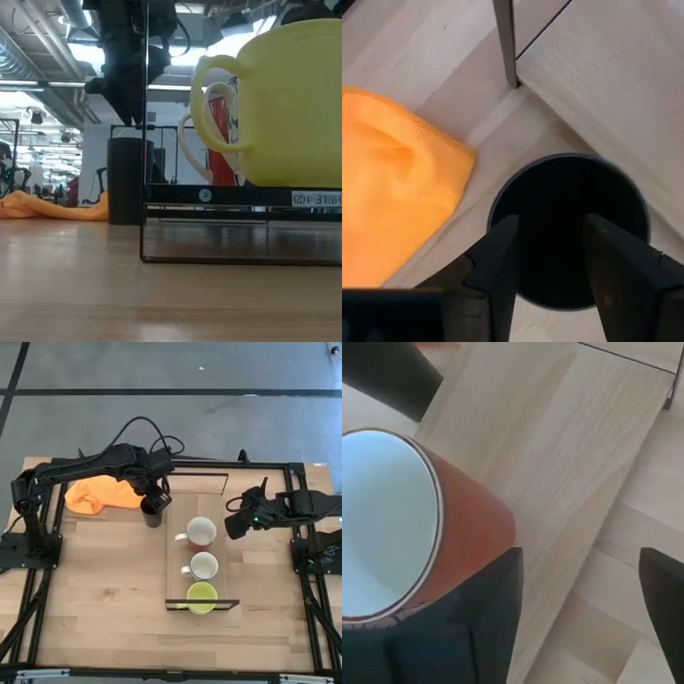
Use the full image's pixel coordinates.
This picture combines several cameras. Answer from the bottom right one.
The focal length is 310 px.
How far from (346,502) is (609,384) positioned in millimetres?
211

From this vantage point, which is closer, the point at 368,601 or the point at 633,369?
the point at 368,601

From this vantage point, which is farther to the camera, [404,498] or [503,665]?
[404,498]

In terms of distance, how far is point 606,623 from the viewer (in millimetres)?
258

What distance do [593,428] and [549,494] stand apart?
66 mm

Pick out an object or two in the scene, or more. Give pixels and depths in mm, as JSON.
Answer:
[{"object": "shelf", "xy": [559, 455], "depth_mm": 258}, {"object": "reddish-brown mug", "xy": [378, 522], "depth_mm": 165}]

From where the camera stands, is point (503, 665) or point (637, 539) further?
point (637, 539)

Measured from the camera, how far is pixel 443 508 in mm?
150

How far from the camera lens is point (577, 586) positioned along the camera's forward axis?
273 mm

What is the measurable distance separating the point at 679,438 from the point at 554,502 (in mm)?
131

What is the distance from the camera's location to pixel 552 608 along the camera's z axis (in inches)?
9.42

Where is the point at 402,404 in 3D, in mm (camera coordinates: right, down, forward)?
(-113, -113, 339)

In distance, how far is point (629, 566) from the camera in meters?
0.258

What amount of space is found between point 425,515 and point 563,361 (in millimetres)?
199

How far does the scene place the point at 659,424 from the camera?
0.270m

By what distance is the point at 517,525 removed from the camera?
10.28 inches

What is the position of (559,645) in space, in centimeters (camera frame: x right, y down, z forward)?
(4.1, 11.8, 27.0)

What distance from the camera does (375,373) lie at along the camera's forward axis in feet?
0.956
